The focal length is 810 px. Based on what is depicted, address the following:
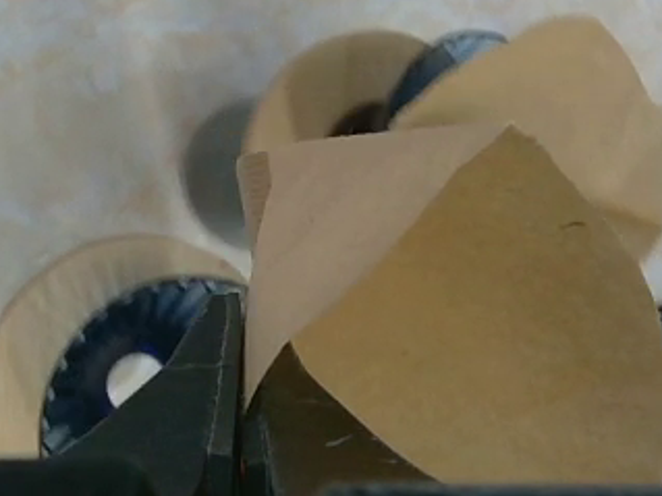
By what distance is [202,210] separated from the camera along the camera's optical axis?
1.512 feet

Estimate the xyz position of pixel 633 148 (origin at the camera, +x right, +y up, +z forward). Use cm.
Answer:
(10.3, 3.4, 29.0)

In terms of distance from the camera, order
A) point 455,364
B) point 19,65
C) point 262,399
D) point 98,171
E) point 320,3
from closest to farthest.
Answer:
1. point 262,399
2. point 455,364
3. point 19,65
4. point 98,171
5. point 320,3

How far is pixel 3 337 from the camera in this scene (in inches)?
11.09

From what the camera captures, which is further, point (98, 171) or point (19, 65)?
point (98, 171)

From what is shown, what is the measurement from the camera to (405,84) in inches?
11.12

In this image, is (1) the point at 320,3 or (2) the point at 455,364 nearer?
(2) the point at 455,364

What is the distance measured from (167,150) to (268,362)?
0.355m

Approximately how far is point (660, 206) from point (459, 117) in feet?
0.320

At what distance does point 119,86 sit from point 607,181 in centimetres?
25.9

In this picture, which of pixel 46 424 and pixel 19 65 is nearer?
pixel 46 424

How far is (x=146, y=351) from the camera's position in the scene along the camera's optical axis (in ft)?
1.031

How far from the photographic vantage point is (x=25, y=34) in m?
0.403

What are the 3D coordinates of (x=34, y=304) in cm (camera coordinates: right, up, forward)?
(-10.7, -2.0, 28.5)

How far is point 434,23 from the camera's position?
1.718 ft

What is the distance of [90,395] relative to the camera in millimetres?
296

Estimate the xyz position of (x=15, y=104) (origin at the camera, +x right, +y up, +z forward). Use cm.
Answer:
(-16.4, 7.5, 40.5)

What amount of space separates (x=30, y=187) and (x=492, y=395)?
0.326m

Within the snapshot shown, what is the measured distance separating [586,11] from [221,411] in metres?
0.558

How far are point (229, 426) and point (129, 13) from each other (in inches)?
15.10

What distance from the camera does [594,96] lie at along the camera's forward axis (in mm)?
277

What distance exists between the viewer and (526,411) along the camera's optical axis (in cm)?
15.5

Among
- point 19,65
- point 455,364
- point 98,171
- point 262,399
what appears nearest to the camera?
point 262,399
